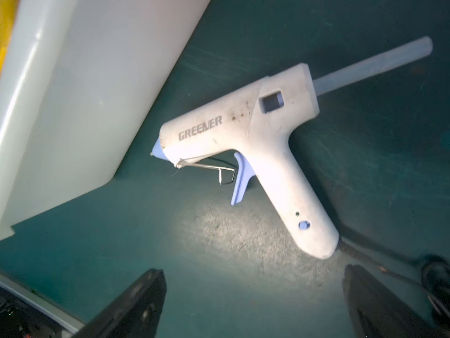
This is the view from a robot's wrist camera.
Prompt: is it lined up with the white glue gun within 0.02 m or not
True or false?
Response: False.

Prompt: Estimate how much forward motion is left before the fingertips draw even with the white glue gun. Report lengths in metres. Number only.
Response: 0.090

